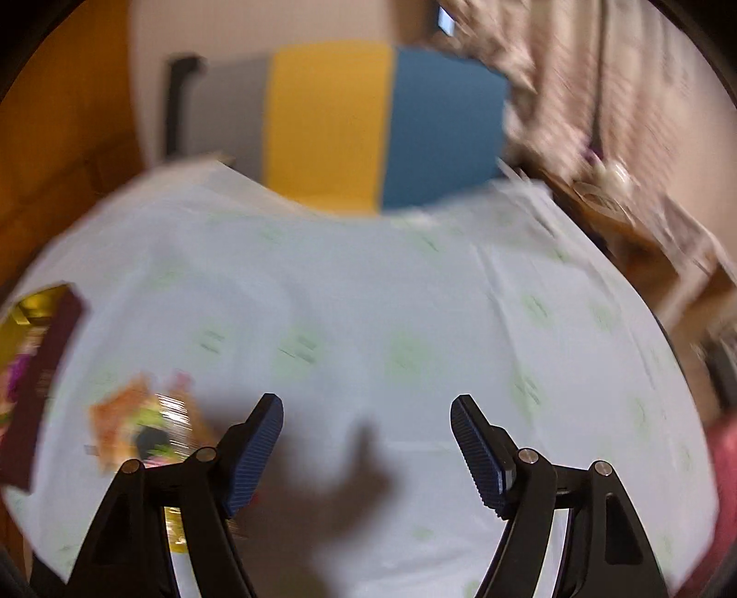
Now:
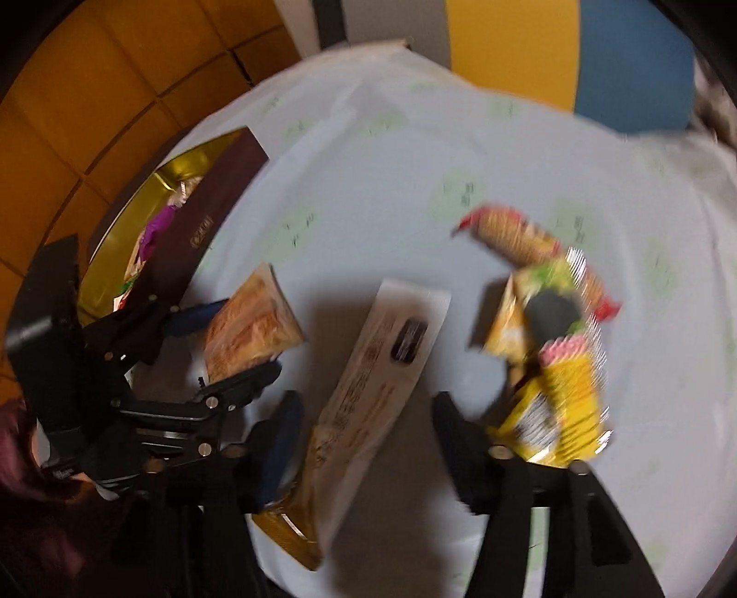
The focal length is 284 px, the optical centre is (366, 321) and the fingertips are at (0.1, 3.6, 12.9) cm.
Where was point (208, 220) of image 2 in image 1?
[45, 373]
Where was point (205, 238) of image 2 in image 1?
[45, 389]
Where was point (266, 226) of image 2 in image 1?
[84, 380]
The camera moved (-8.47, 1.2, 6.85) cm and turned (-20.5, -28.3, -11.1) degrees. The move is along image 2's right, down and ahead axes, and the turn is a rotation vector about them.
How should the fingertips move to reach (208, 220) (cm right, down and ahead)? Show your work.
Match in image 1: (45, 373)
Lens distortion: too large to triangulate
Depth ≈ 23.7 cm
Right of the camera ≈ -15.6 cm
Down from the camera ≈ -10.1 cm
Offset = (right, down, depth) − fingertips = (-15.6, -10.1, 23.7) − (0.1, 3.6, 12.9) = (-15.7, -13.7, 10.8) cm
Would the fingertips close on that exact spot? no
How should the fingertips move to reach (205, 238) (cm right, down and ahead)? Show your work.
Match in image 1: (45, 389)
Lens distortion: too large to triangulate
Depth ≈ 23.9 cm
Right of the camera ≈ -15.8 cm
Down from the camera ≈ -8.2 cm
Offset = (right, down, depth) − fingertips = (-15.8, -8.2, 23.9) − (0.1, 3.6, 12.9) = (-15.9, -11.8, 11.0) cm
Would the fingertips close on that exact spot? no
